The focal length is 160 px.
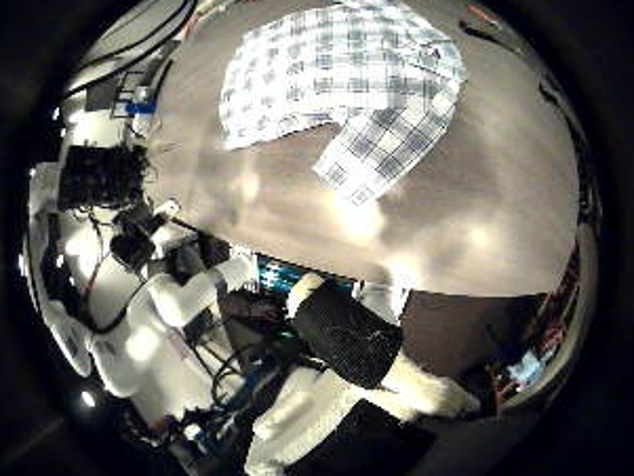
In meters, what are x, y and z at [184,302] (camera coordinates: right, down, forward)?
(-0.326, 0.161, 0.300)

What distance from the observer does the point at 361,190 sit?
260 mm

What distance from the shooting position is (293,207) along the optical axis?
0.316 m

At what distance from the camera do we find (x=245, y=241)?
1.293 feet

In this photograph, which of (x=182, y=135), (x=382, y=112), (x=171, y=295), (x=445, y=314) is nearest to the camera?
(x=382, y=112)

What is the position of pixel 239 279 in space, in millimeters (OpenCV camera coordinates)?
(-250, 134, 471)

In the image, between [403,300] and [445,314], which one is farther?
[445,314]

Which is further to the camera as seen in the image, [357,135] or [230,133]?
[230,133]

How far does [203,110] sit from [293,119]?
36.1 cm

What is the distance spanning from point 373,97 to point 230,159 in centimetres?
34.5

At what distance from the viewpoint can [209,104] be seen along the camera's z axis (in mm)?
318

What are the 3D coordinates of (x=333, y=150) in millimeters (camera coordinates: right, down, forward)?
(30, -151, 253)

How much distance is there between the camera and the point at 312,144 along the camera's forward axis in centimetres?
26.6

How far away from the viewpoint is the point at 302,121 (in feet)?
0.836

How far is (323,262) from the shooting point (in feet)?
1.069

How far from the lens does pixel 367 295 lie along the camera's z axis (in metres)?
0.378

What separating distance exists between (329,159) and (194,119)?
19.88 inches

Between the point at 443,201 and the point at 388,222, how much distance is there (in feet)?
0.329

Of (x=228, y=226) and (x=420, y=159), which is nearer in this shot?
(x=420, y=159)

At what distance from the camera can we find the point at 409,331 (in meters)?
1.108

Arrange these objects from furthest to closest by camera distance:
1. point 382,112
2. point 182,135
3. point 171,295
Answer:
1. point 182,135
2. point 171,295
3. point 382,112

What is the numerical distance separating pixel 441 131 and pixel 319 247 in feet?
1.002

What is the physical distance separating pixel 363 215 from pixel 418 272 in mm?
147
